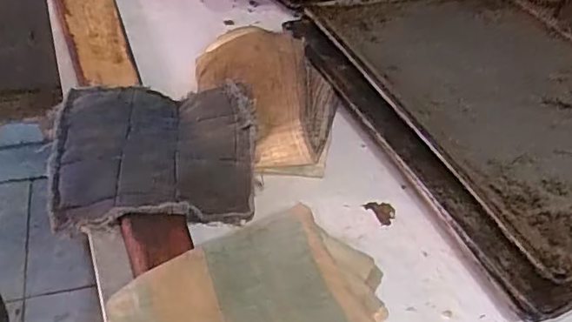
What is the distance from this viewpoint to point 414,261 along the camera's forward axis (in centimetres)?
47.6

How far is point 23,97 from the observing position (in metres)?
1.36

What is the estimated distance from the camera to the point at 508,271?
445 mm

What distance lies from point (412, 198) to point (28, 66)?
1.11 metres

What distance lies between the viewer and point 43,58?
1.31 metres

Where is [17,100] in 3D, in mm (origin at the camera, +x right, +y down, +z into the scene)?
(-662, -149, 1364)

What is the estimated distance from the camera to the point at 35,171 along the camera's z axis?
1464 mm

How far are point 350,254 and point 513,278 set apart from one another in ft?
0.43

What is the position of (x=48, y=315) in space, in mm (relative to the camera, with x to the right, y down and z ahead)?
(-540, 350, 1255)

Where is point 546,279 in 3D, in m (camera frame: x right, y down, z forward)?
(0.205, 0.093, 0.435)

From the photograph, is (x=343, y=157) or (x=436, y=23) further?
(x=436, y=23)

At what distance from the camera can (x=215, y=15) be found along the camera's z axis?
30.25 inches

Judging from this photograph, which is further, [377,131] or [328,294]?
[377,131]

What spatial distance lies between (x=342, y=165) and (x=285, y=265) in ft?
0.57

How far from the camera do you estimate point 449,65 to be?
2.163ft

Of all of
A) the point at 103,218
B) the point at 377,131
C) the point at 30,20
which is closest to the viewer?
the point at 103,218

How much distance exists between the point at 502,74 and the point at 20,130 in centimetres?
118.2

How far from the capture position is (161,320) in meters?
0.37

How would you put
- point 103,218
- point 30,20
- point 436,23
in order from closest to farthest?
point 103,218 → point 436,23 → point 30,20

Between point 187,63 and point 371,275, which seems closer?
point 371,275

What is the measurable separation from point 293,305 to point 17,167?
4.192 feet

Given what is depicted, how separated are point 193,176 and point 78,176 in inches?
3.91

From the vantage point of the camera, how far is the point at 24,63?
1.31 m
